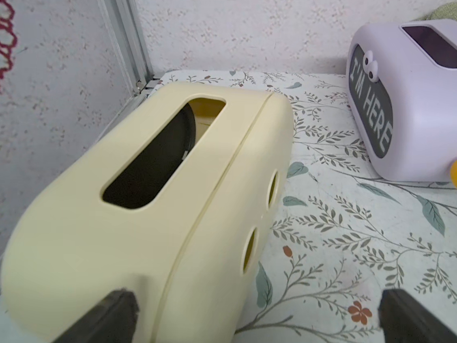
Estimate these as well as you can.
[INFO] the cream toaster-shaped box at x=152, y=220 separation from fingertips: 6 cm
